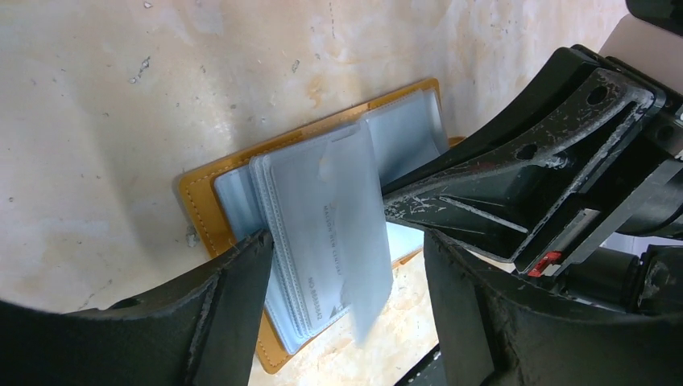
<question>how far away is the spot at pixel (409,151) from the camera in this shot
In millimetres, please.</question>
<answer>203 millimetres.</answer>
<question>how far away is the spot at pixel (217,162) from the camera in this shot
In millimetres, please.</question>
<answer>141 millimetres.</answer>
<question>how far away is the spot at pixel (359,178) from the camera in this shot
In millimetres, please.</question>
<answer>172 millimetres.</answer>
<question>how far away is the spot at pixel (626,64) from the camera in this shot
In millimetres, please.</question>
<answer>155 millimetres.</answer>
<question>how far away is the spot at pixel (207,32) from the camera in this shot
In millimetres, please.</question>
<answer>131 millimetres.</answer>
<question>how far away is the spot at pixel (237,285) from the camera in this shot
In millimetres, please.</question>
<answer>102 millimetres.</answer>
